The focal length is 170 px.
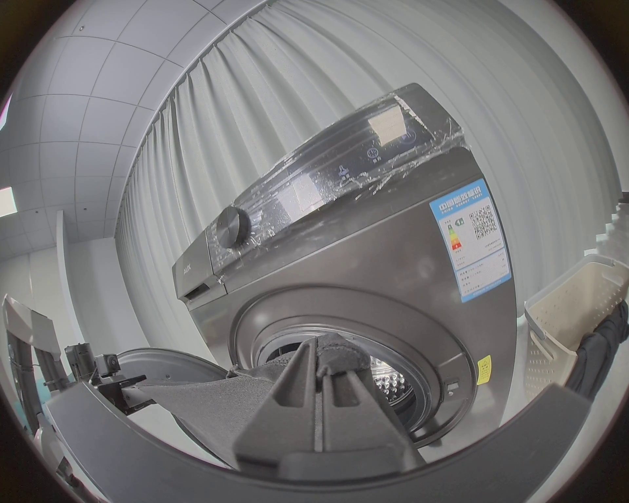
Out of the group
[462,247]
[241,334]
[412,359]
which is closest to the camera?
[462,247]

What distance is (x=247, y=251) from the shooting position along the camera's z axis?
0.714 feet

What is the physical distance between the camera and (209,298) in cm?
29.1

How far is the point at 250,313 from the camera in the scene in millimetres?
269

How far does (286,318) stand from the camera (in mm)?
242

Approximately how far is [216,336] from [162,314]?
7.035 ft

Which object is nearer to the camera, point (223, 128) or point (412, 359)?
point (412, 359)

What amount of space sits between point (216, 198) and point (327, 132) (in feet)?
3.270

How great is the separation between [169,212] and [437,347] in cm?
175.8

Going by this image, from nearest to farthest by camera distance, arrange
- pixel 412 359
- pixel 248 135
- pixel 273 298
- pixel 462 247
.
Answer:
pixel 462 247, pixel 412 359, pixel 273 298, pixel 248 135

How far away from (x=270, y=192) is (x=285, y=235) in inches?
2.30

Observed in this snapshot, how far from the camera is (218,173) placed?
90.0cm

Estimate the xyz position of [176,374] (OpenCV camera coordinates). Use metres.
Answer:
(-0.275, 0.245, 0.232)

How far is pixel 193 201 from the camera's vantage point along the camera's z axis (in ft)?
3.334

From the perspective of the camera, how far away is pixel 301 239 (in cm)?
19.1

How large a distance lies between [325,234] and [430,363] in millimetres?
214

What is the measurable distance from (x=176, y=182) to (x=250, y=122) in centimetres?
77.5

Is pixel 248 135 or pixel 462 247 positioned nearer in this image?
pixel 462 247

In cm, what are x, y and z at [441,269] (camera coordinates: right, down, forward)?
(12.5, 1.7, 14.4)

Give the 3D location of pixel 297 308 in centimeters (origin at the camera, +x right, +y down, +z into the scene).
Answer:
(-2.4, 7.9, 22.9)

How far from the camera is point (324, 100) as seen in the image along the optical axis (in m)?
0.642

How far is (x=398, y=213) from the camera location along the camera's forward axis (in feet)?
0.492
